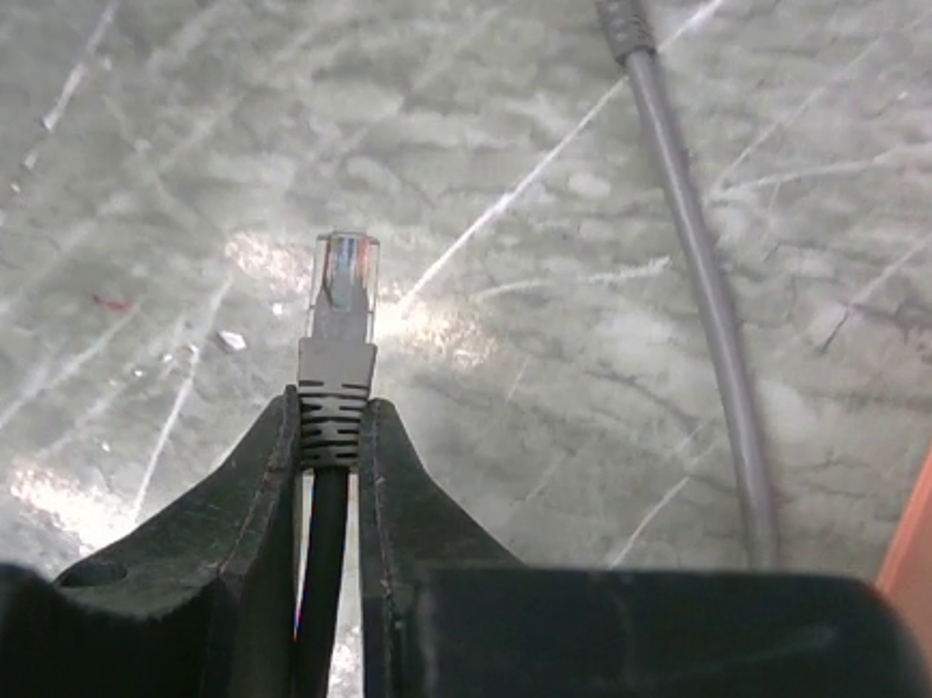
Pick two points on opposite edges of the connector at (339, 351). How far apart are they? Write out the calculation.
Actual size ~ 1.3 cm
Endpoints: (299, 350), (374, 352)
Apparent size = sqrt((374 - 299)**2 + (352 - 350)**2) = 75 px
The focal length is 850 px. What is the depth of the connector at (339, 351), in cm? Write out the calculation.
Depth = focal length * actual size / apparent size = 850 * 1.3 / 75 = 14.7 cm
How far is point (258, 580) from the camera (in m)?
0.072
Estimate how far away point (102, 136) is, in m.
0.245
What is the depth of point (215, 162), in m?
0.234
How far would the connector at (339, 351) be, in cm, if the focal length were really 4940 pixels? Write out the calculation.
Depth = focal length * actual size / apparent size = 4940 * 1.3 / 75 = 85.6 cm
